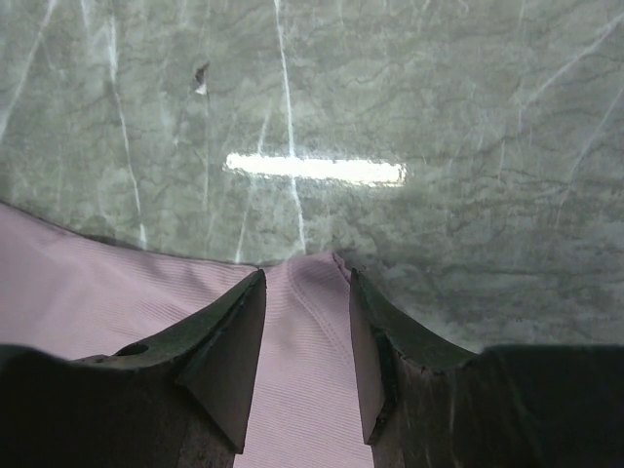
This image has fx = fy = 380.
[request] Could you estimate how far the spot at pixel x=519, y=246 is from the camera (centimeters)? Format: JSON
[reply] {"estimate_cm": 14.7}
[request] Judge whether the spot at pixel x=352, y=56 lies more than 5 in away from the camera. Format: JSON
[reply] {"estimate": true}
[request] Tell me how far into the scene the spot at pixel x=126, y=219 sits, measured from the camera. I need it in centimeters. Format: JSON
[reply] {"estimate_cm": 21.8}
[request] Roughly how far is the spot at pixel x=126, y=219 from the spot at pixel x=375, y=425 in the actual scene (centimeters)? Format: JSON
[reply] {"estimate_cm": 19.0}
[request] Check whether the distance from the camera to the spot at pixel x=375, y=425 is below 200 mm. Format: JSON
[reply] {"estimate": true}
